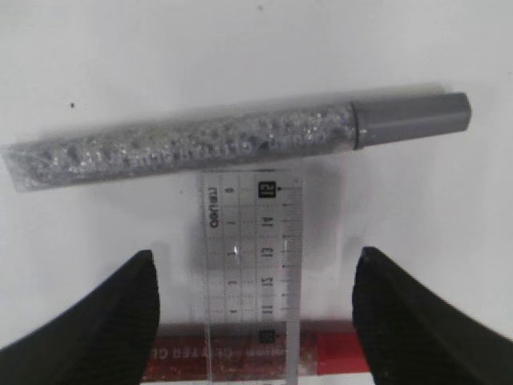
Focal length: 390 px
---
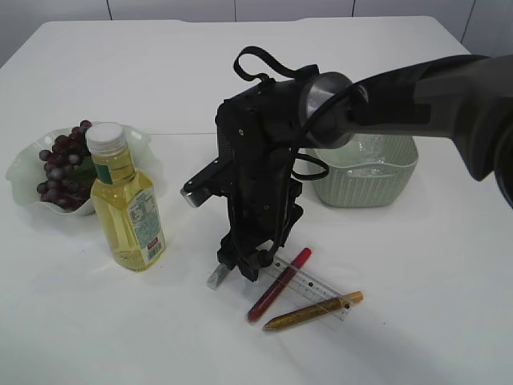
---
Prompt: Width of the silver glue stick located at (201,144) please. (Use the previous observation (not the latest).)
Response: 13 mm

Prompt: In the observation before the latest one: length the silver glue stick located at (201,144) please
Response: 129 mm

